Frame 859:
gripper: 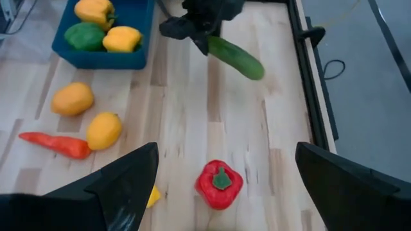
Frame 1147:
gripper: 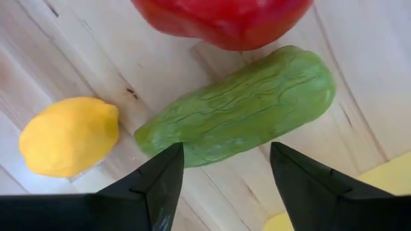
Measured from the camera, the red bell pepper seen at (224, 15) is sixty-five millimetres away.
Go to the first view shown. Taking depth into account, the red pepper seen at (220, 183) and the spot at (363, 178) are two hundred seventy-five millimetres apart.
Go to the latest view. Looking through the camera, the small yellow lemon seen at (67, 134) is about one hundred twenty-three millimetres away.
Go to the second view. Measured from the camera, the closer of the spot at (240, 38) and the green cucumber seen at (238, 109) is the spot at (240, 38).
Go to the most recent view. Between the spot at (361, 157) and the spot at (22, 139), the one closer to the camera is the spot at (22, 139).
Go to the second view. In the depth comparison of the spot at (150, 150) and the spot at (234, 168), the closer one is the spot at (150, 150).
